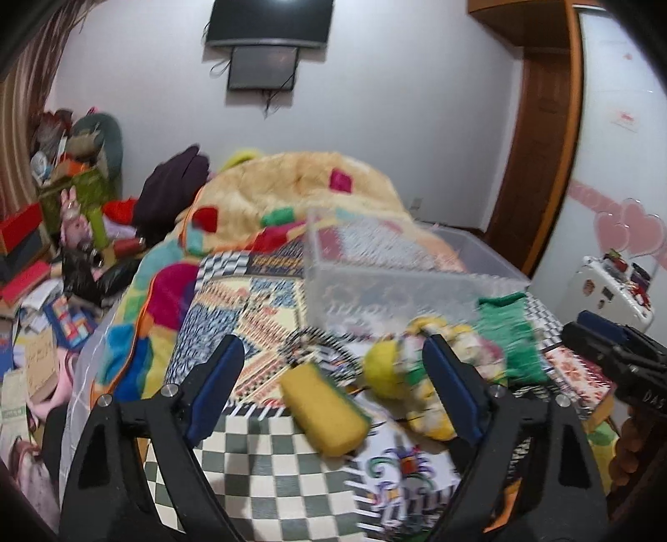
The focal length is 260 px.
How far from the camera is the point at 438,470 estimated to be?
121 millimetres

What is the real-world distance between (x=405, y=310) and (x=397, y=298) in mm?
19

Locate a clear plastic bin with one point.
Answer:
[397, 272]

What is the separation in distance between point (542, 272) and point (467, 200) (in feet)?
3.765

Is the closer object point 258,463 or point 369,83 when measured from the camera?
point 258,463

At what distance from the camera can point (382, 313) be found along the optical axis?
22.5 centimetres

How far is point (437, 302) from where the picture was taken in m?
0.226

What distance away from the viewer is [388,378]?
0.155 metres

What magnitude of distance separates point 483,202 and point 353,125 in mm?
1449

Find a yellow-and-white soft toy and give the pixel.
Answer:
[416,366]

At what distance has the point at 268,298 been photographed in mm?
265

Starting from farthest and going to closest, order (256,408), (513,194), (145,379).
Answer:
(513,194)
(145,379)
(256,408)

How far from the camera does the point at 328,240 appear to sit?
366mm

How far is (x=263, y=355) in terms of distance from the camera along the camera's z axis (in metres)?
0.197

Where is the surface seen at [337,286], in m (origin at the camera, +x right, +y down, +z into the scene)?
(0.002, 0.013, 0.200)

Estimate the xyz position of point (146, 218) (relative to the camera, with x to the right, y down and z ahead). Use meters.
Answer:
(-0.607, -0.165, 0.654)

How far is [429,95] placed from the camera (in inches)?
56.25

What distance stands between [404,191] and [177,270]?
173.4 cm

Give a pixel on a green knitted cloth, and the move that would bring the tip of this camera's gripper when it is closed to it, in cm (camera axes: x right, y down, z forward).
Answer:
(508, 341), offset (13.7, 2.2, 3.1)

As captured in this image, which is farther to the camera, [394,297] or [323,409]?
[394,297]

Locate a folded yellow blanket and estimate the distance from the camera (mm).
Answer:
(292, 183), 768 mm
